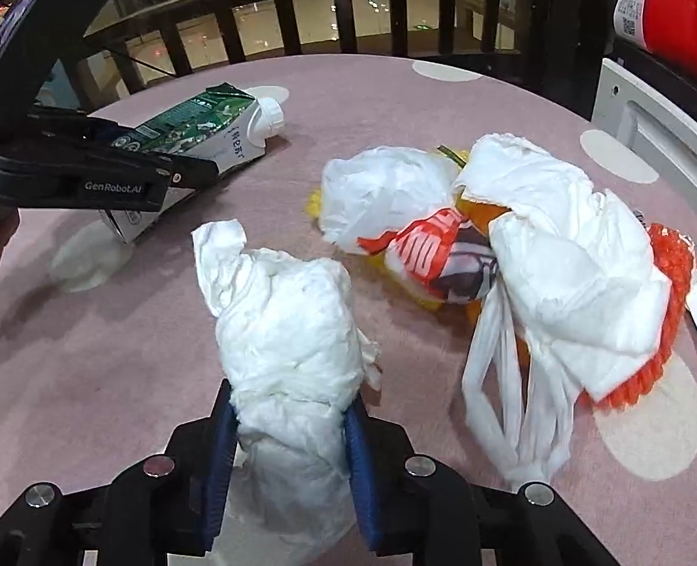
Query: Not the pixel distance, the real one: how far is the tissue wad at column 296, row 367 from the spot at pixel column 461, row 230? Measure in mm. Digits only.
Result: 67
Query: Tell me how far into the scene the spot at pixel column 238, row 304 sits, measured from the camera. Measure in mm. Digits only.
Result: 111
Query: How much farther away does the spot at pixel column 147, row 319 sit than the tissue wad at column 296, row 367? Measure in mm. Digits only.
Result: 74
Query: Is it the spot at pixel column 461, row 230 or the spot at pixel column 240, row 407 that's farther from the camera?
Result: spot at pixel column 461, row 230
